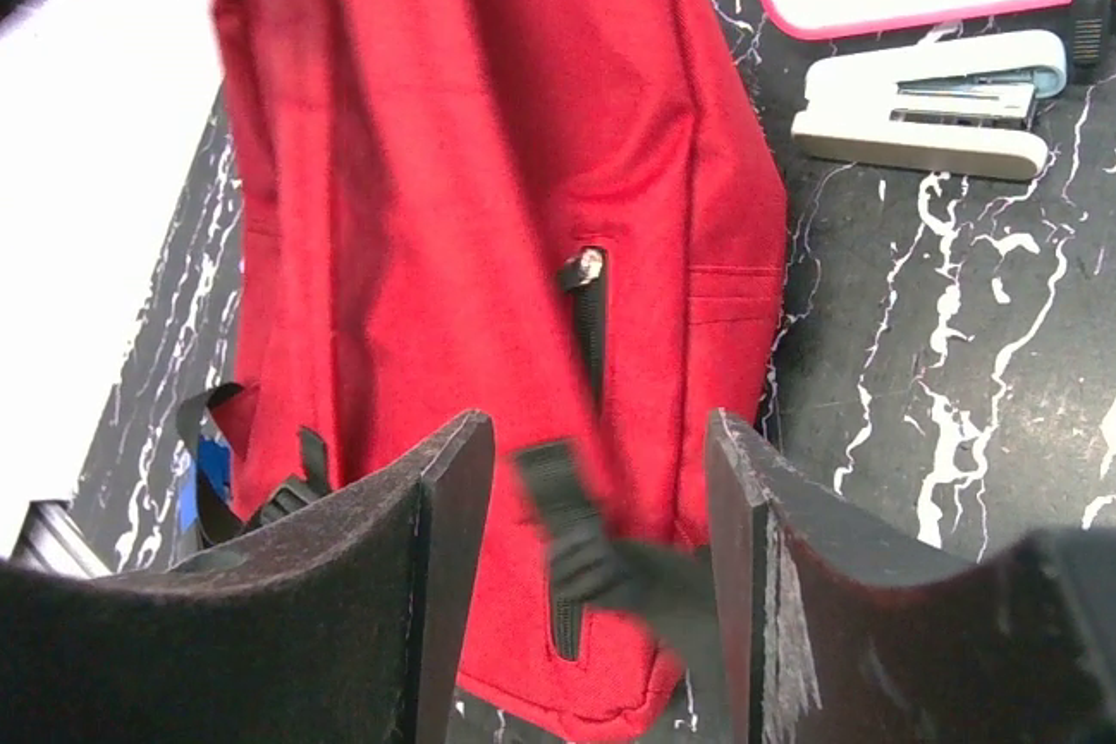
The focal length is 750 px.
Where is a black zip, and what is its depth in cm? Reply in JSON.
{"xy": [585, 270], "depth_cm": 28.4}
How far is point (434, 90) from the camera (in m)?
0.23
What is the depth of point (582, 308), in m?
0.28
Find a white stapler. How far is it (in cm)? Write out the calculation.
Pixel: (924, 107)
Endpoints: (807, 105), (1034, 105)
Span in the image = 1034 - 807 = 227 px
True span: about 9.1 cm
Distance = focal length * true span / span in the image = 750 * 9.1 / 227 = 30.1 cm
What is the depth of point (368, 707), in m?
0.08
